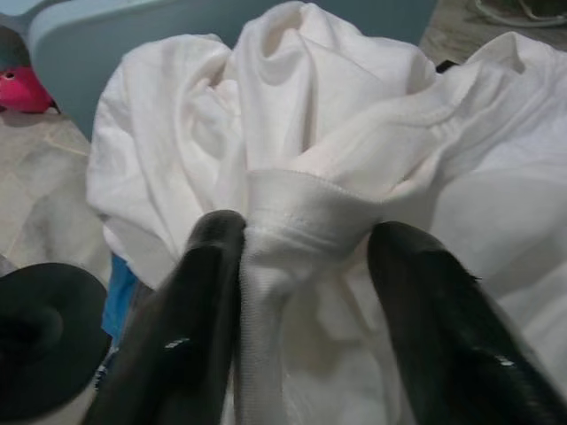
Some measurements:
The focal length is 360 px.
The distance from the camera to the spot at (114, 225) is 15.9 cm.
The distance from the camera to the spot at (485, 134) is 13.1 cm.
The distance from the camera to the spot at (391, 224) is 8.8 cm.
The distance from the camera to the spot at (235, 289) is 7.4 cm.
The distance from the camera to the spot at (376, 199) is 9.1 cm.
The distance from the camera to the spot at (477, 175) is 12.7 cm.
